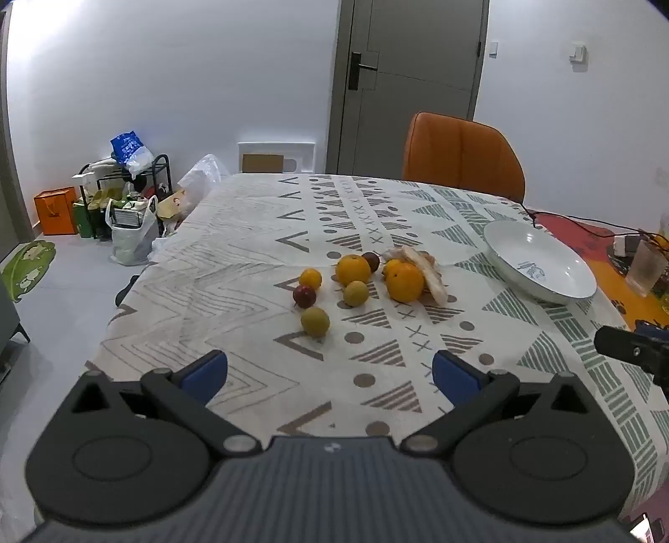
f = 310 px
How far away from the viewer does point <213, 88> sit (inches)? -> 57.1
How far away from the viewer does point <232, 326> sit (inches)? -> 11.0
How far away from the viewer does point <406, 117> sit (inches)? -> 64.4
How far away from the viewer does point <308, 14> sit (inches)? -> 48.8
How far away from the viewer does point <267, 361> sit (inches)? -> 10.0
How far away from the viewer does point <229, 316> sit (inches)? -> 11.4
